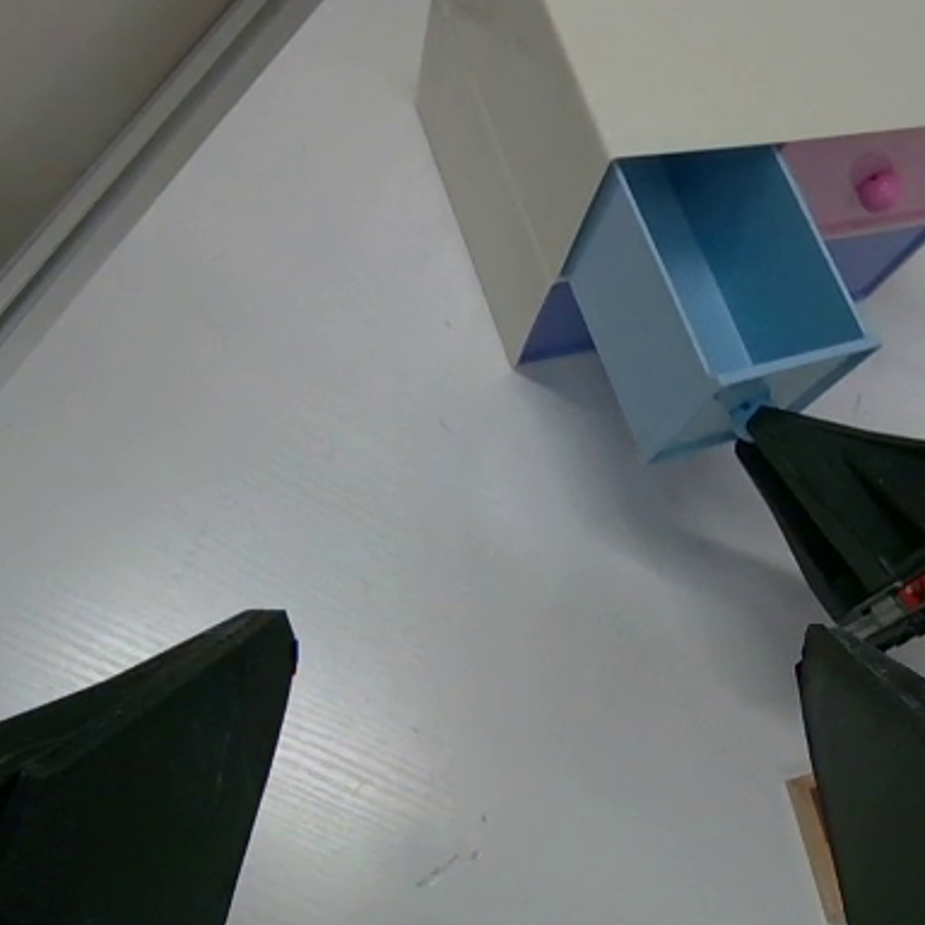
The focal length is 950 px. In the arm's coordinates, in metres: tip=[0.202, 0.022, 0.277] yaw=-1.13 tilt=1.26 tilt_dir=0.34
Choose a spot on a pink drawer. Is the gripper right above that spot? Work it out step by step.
Pink drawer: pixel (902, 177)
Going straight down, the gripper lands at: (374, 799)
Gap right in the image ≈ 0.196 m
Gap up in the image ≈ 0.263 m
Image right, in the arm's axes = (cos(yaw), sin(yaw)) = (cos(-1.13), sin(-1.13)) = (0.427, -0.904)
Image up, in the arm's axes = (-sin(yaw), cos(yaw)) = (0.904, 0.427)
Move = gap right × image right + gap up × image up = 0.196 × (0.427, -0.904) + 0.263 × (0.904, 0.427) = (0.321, -0.065) m
Goal = tip + move = (0.202, 0.022) + (0.321, -0.065) = (0.523, -0.043) m
Length of the move = √(0.321² + (-0.065)²) = 0.328 m
Lined up (within 0.02 m)? 0.328 ≥ 0.02, so no
